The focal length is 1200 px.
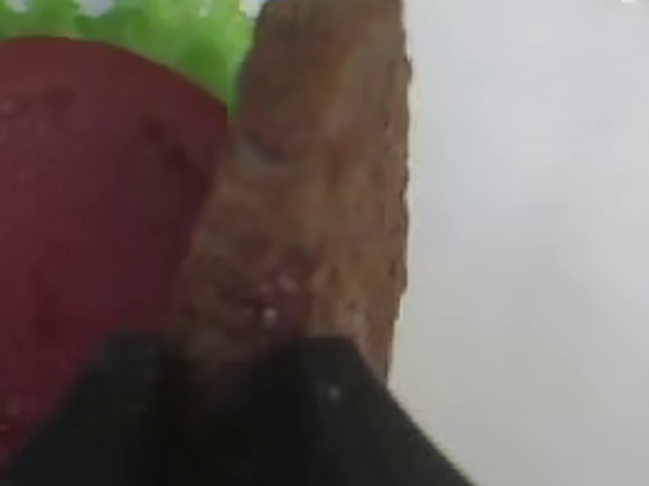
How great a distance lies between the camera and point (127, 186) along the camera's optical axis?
8.15 inches

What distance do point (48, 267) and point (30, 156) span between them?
2.0cm

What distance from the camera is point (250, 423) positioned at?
0.119 m

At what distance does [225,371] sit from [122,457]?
0.026 metres

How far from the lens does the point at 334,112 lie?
0.412 ft

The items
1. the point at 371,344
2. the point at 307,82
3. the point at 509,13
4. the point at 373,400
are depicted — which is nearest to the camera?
the point at 373,400

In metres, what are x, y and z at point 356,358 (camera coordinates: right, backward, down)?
(0.003, -0.113, 0.011)

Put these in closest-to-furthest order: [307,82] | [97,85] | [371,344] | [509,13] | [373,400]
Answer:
[373,400], [307,82], [371,344], [97,85], [509,13]

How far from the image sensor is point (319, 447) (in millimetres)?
97

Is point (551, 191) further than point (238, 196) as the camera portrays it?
Yes

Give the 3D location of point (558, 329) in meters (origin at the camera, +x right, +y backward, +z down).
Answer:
(0.047, -0.249, 0.017)

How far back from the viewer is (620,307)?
0.250 metres

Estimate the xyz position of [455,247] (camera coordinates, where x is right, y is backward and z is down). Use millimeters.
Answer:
(26, -244, 1)

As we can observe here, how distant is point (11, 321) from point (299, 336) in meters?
0.102

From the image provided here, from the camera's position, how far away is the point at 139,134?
206 millimetres

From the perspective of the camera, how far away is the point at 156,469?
0.106 metres

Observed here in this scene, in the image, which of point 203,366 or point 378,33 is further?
point 378,33

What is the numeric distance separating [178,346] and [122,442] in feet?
0.079

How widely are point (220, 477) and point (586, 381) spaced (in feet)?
0.473

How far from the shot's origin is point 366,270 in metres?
0.144

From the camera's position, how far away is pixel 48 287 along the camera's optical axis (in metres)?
0.207

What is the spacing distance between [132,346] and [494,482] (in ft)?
0.493
